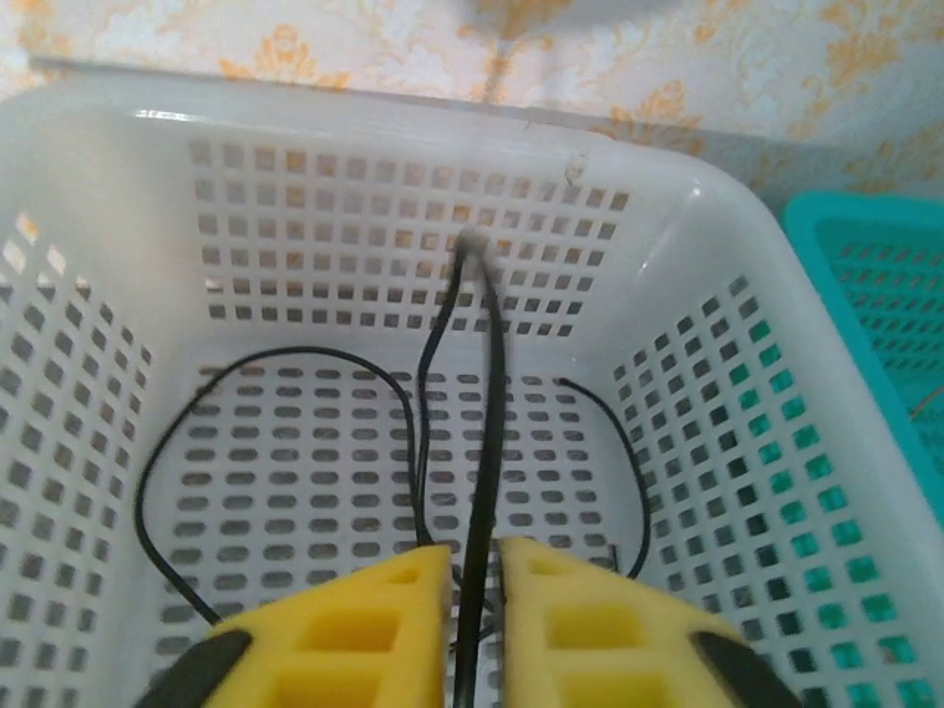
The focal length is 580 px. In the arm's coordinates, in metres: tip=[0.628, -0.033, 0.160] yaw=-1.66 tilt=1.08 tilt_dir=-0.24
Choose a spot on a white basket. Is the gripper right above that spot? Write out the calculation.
White basket: pixel (369, 177)
Spot straight below the gripper: (372, 667)
Offset right in the picture ≈ -0.025 m
Offset up in the picture ≈ 0.145 m
Picture right, in the arm's axes = (cos(yaw), sin(yaw)) = (cos(-1.66), sin(-1.66)) = (-0.089, -0.996)
Picture up, in the arm's axes = (-sin(yaw), cos(yaw)) = (0.996, -0.089)
Move = offset right · picture right + offset up · picture up = -0.025 · (-0.089, -0.996) + 0.145 · (0.996, -0.089) = (0.147, 0.012) m
New position = tip + move = (0.628, -0.033) + (0.147, 0.012) = (0.775, -0.021) m
Length of the move = √(0.147² + 0.012²) = 0.147 m
Lined up (within 0.02 m)? 0.147 ≥ 0.02, so no
